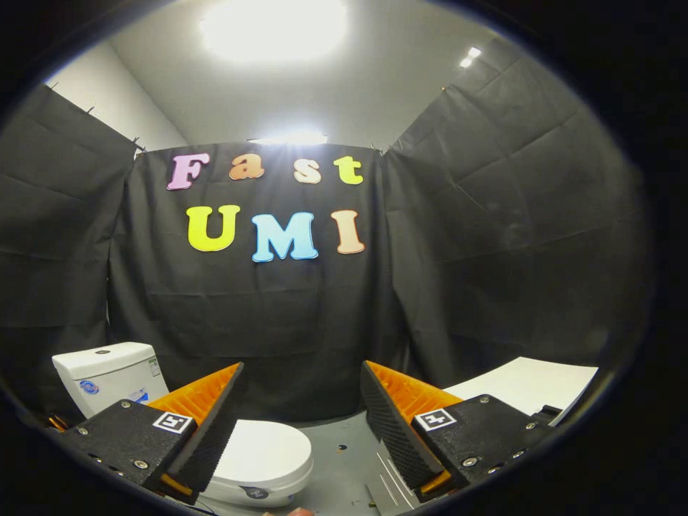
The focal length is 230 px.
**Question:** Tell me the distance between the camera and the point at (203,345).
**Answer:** 38.1in

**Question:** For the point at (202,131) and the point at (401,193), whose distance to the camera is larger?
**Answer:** the point at (202,131)

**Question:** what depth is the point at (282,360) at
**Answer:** 41.5in

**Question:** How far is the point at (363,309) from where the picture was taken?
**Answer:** 48.8in

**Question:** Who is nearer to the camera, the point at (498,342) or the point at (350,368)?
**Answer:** the point at (498,342)

